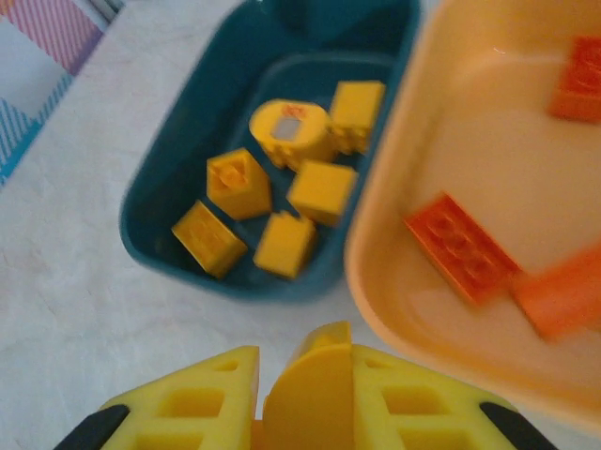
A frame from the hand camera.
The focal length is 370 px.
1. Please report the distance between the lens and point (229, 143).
~32.3 cm
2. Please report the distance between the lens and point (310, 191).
~24.2 cm
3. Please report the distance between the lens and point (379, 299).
~20.4 cm
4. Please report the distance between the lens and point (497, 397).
~6.4 cm
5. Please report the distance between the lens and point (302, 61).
~33.5 cm
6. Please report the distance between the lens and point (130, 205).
~25.5 cm
